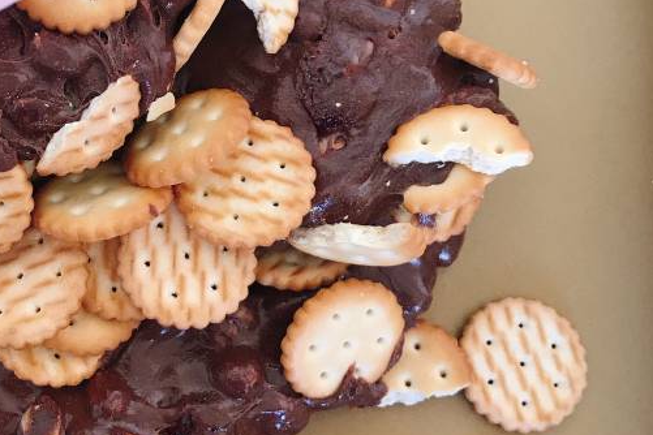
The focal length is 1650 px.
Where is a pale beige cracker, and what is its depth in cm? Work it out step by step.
Pixel: (460, 140)
Opposite edges: (390, 138), (528, 142)
Size in pixels = sqrt((528 - 390)^2 + (142 - 138)^2) = 138 px
Physical size: about 4.5 cm
Distance = focal length * physical size / size in pixels = 1650 * 4.5 / 138 = 53.8 cm
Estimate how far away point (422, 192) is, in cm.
54.0
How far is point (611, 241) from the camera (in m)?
0.614
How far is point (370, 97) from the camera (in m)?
0.531
